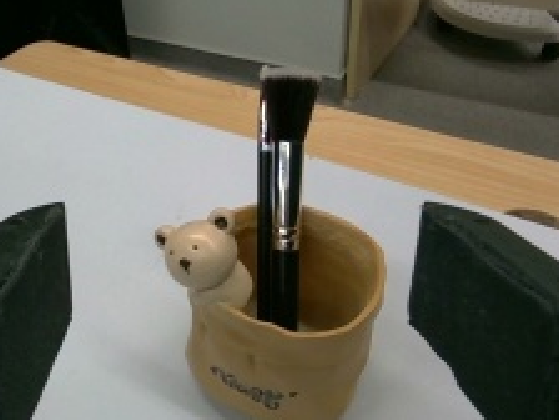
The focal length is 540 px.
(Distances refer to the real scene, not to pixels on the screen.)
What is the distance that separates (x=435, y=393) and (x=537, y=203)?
0.179 meters

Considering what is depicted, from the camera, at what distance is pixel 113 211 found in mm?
355

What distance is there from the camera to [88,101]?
0.461 metres

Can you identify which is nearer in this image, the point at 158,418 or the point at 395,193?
the point at 158,418

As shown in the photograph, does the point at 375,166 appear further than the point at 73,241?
Yes

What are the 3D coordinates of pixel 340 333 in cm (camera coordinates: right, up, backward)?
(2.1, -4.3, -19.5)

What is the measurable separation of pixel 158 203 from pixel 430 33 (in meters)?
1.736

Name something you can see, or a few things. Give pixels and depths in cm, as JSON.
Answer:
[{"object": "black makeup brush", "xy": [283, 198], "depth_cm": 22.8}, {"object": "holder", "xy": [293, 343], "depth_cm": 19.6}]

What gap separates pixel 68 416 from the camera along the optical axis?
0.247m

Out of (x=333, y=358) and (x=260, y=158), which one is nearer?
(x=333, y=358)

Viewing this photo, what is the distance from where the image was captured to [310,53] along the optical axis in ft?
5.035

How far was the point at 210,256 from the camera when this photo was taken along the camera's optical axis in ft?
0.630

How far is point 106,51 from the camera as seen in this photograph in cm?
153.2

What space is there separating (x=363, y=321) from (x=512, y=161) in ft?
0.887

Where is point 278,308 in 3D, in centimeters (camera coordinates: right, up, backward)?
(-0.1, -4.2, -23.2)

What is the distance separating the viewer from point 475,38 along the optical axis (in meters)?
1.843

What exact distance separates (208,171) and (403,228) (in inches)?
5.41

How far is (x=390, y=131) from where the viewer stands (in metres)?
0.452
